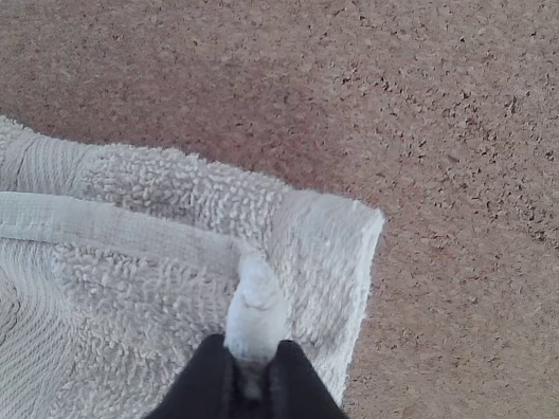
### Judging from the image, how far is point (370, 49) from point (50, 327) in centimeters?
9.1 cm

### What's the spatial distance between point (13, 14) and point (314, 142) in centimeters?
9.7 cm

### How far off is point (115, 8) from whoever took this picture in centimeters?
13.8 cm

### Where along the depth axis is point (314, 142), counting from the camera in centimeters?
13.0 cm

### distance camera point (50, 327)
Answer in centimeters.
11.0 cm

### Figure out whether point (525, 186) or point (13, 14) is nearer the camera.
point (525, 186)

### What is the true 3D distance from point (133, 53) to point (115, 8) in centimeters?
1.4 cm

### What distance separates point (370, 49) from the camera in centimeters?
12.5 cm

